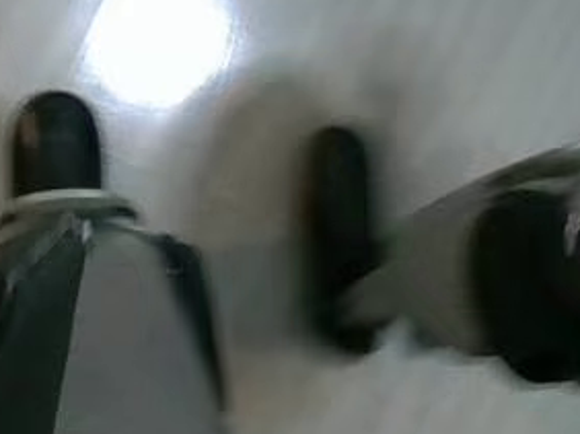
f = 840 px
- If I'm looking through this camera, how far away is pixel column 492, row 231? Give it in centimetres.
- 38.1 cm
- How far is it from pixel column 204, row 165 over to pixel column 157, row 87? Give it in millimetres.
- 71 mm
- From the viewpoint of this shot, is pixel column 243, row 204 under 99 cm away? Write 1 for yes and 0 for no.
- 1
